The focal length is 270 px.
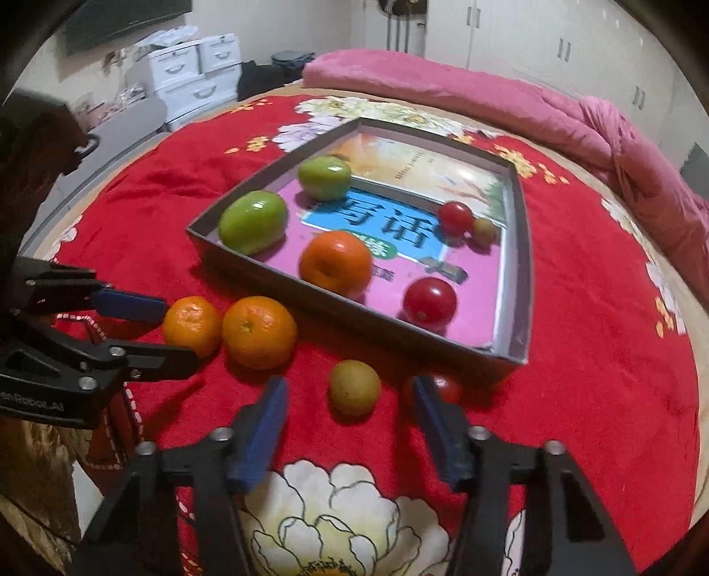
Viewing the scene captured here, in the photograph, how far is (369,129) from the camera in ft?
1.052

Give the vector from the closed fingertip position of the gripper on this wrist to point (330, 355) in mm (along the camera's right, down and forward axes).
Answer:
(-13, -11, 21)

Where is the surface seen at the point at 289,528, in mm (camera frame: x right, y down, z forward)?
(-29, 104, 96)

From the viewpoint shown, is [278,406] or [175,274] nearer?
[278,406]

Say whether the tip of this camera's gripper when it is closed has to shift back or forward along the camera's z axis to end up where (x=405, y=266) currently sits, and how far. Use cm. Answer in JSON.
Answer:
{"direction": "forward", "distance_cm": 5.6}

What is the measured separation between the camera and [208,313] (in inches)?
5.73

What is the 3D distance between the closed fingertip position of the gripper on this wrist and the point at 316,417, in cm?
2.6

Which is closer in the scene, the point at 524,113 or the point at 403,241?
the point at 403,241

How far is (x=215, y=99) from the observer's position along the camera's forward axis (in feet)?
3.248

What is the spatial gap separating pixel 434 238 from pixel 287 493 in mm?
202

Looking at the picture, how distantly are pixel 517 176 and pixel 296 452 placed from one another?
0.342 meters

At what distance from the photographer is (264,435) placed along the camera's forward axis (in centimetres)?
8.2

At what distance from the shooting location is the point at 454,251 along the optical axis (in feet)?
0.653

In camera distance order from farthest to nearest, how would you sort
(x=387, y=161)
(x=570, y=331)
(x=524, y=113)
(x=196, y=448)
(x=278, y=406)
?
(x=524, y=113) > (x=387, y=161) > (x=570, y=331) > (x=278, y=406) > (x=196, y=448)

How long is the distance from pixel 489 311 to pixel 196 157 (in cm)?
39.8

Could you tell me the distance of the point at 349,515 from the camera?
3.98 inches

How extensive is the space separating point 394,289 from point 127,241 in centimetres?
26.1

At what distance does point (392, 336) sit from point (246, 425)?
0.272 feet

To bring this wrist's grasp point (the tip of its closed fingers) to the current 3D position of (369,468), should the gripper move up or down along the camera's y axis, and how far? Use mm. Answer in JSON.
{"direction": "down", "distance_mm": 40}

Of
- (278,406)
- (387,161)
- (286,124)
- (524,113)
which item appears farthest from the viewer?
(524,113)

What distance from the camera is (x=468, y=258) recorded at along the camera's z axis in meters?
0.195

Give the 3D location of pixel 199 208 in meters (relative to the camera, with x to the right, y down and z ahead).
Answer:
(-0.158, -0.105, 0.237)

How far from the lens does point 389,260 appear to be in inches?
7.39

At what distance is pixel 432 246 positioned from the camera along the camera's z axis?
0.657 feet

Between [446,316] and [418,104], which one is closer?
[446,316]

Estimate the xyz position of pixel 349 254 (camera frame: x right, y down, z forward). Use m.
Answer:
(-0.001, -0.029, 0.139)

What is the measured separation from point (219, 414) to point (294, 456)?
4.8 cm
